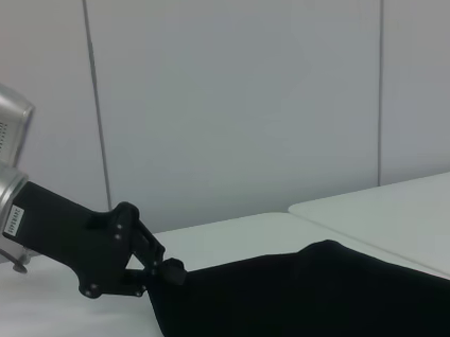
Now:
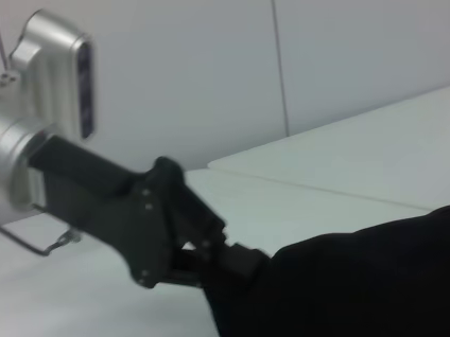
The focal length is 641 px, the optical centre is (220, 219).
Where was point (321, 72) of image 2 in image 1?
[424, 120]
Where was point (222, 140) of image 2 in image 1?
[307, 181]
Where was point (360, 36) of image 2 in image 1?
out of view
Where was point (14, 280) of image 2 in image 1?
[69, 321]
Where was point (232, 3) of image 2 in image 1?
[338, 40]
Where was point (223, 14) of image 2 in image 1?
[326, 50]
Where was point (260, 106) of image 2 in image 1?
[353, 150]
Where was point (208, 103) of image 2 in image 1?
[298, 142]
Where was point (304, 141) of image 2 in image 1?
[396, 193]
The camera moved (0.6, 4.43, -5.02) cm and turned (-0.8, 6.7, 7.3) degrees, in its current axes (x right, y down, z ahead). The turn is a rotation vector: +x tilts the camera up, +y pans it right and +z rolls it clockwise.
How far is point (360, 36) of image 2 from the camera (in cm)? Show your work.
Match in image 1: out of view, so can't triangulate
Estimated depth ≈ 104.7 cm
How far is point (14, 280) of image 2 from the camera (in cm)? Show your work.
Match in image 1: (69, 321)
Lens distortion: small
Corrected for the turn = (69, 321) rotated by (0.8, -6.7, -7.3) degrees = (2, 339)
Parallax in y = 339 - 280 = 59 px
Pixels from centre = 339 - 219 = 120 px
Depth = (focal length × move down - pixels from centre × move ahead) / parallax = (641 × 4.43 - 120 × (-5.02)) / 59 = (2839.63 - (-602.4)) / 59 = 3442.03 / 59 = 58.3 cm
